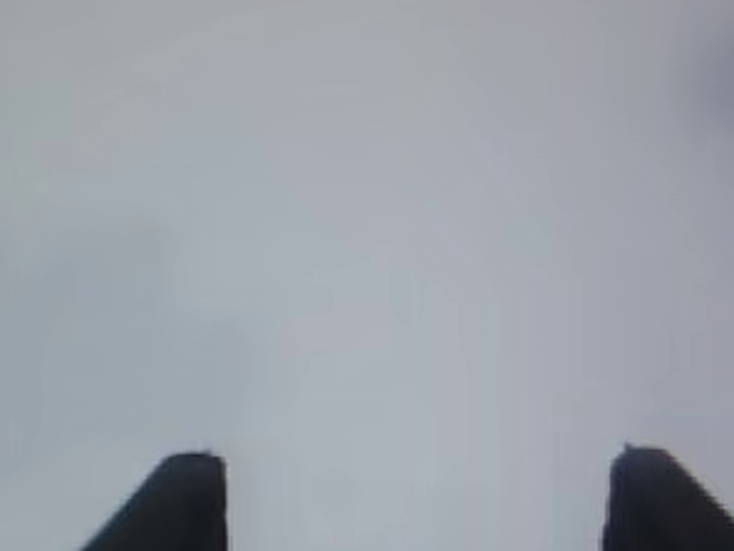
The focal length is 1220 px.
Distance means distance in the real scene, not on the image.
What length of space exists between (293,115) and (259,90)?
0.014m

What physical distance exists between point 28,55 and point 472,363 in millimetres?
171

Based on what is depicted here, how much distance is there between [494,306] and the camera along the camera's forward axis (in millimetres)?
348

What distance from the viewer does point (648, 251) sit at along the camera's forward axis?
1.115ft

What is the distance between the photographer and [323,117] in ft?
1.193

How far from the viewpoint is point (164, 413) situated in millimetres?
366

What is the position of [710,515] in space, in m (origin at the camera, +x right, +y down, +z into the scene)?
(0.029, 0.020, 0.103)

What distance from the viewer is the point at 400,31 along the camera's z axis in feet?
1.184

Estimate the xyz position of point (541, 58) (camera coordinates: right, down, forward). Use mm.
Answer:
(51, -63, 351)

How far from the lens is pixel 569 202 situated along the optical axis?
34.6 cm

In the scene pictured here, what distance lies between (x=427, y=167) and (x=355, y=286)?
0.041 m

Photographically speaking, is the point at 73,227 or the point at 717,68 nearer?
the point at 717,68

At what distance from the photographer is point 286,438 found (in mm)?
358

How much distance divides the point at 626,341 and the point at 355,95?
107 millimetres

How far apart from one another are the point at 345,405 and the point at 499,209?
0.072 metres

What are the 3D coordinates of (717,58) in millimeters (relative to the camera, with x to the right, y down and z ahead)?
(99, -61, 340)

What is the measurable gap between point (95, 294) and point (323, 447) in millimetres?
85

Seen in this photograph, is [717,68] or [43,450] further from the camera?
[43,450]

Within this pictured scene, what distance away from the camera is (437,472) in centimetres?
34.8

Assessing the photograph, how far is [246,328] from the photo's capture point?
1.192ft
